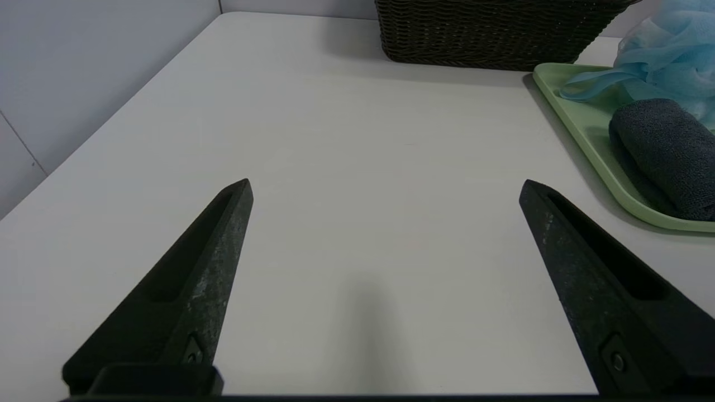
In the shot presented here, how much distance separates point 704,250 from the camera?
0.801 ft

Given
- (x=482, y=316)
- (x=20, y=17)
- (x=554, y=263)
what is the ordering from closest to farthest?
(x=554, y=263) < (x=482, y=316) < (x=20, y=17)

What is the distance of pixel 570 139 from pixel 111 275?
0.380 m

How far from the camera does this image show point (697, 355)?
63 mm

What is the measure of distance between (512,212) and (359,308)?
5.43 inches

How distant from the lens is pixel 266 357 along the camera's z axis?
0.180 m

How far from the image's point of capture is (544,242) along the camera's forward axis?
0.110m

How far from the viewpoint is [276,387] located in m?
0.170

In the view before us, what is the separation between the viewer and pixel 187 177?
0.275 m

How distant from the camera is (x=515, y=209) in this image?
0.868 ft

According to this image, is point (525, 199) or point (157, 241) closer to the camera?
point (525, 199)

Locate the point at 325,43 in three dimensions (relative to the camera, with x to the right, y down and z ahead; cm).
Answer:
(-3.8, -20.5, 47.5)

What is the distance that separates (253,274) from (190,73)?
0.287 metres

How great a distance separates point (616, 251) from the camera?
8.7 cm

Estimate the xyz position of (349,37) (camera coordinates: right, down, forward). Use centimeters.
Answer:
(-0.5, -22.2, 49.5)

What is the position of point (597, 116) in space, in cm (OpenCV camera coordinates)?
(24.9, -8.4, 36.4)

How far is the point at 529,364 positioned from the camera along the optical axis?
0.600ft

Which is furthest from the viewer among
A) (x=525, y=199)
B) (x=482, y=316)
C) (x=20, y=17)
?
(x=20, y=17)

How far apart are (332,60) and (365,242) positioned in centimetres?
28.3

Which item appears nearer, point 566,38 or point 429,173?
point 429,173

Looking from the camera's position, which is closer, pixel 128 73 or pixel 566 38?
pixel 128 73

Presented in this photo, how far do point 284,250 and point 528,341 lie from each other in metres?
0.149

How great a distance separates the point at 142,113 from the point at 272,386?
0.287 metres
